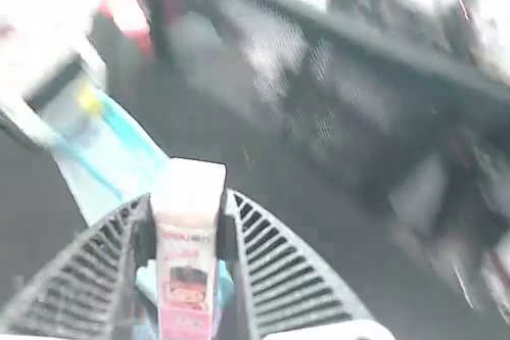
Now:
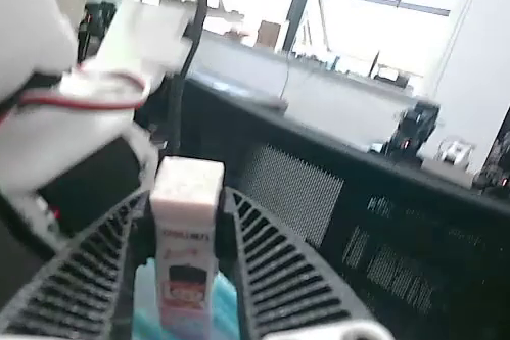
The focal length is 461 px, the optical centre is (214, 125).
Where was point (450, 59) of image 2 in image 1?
out of view
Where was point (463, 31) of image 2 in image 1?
out of view
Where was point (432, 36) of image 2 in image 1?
out of view
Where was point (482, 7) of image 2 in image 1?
out of view
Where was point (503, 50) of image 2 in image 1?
out of view
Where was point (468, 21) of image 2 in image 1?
out of view
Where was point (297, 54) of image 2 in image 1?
out of view
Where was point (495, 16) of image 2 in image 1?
out of view
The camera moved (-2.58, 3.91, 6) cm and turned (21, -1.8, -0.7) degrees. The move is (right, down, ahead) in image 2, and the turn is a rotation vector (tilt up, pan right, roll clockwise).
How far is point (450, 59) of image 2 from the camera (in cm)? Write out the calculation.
Same point in image 1: out of view, so can't triangulate
Depth ≈ 241.6 cm
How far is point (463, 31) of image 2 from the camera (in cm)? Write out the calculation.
Same point in image 1: out of view, so can't triangulate
Depth ≈ 237.0 cm
